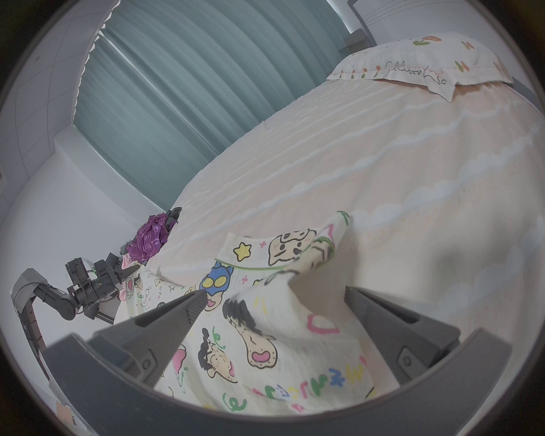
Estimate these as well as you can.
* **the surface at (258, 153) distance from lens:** 40.8 cm
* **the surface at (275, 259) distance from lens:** 13.3 cm
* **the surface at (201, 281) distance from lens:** 18.4 cm
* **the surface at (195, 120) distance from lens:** 117.5 cm
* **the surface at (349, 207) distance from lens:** 12.1 cm
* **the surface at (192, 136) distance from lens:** 129.4 cm
